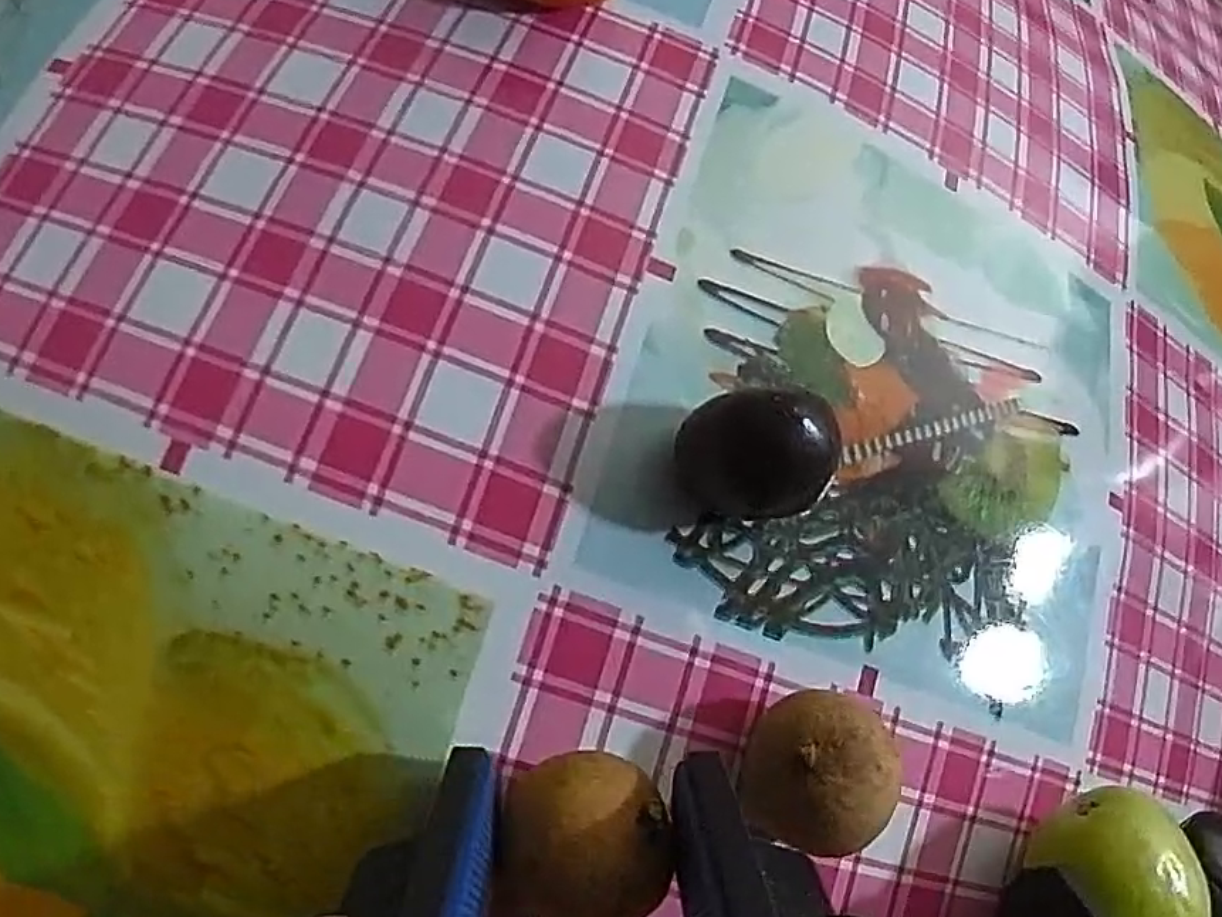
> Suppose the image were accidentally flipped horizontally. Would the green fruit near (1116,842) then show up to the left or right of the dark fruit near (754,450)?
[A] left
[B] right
A
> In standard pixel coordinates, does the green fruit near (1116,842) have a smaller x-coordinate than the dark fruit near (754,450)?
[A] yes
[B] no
B
